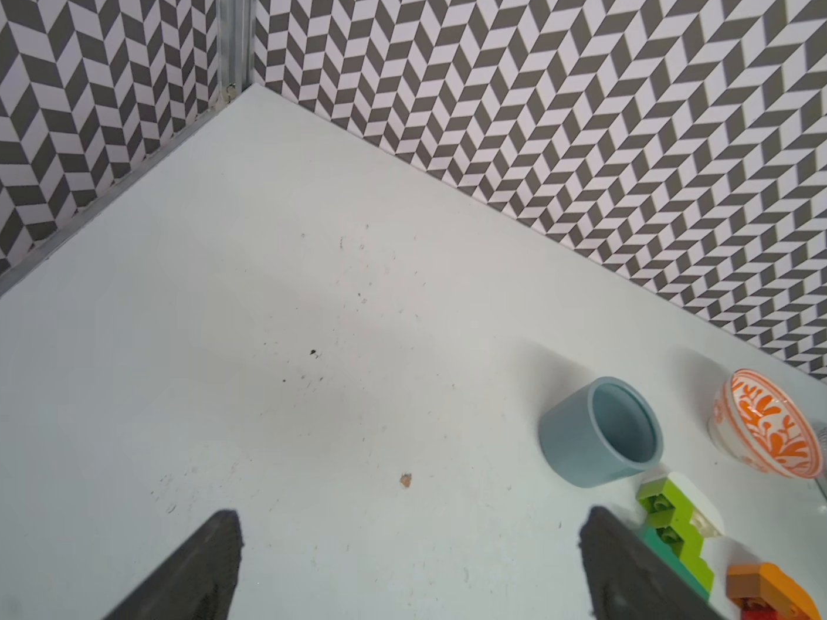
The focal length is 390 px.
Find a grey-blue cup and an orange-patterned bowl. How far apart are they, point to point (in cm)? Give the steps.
Grey-blue cup: at (578, 440), depth: about 33.8 cm
Orange-patterned bowl: at (773, 425), depth: about 46.0 cm
Offset across the image: about 29.0 cm
Depth offset = 46.0 - 33.8 = 12.2 cm
Distance = sqrt(offset across the image^2 + depth offset^2) = sqrt(29.0^2 + 12.2^2) = 31.5 cm
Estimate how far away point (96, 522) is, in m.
0.244
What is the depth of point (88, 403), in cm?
27.7
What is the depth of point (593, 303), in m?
0.537
